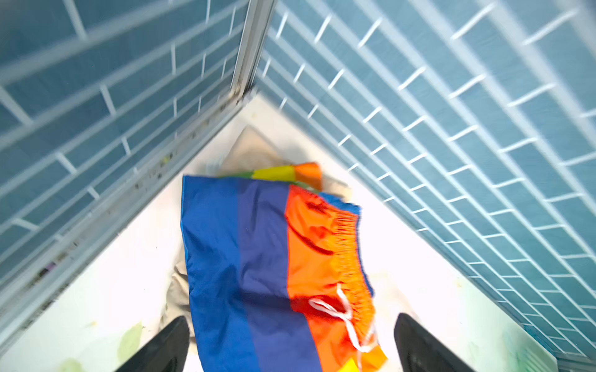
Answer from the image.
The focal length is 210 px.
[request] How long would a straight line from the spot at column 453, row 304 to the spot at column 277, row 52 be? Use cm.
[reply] 67.9
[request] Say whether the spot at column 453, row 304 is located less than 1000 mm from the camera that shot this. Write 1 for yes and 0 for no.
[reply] 1
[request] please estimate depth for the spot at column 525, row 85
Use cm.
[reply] 27.7
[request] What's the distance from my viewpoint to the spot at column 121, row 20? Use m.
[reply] 0.178
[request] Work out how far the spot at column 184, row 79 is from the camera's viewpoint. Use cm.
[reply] 30.5
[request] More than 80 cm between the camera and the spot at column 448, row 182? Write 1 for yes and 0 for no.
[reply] 0
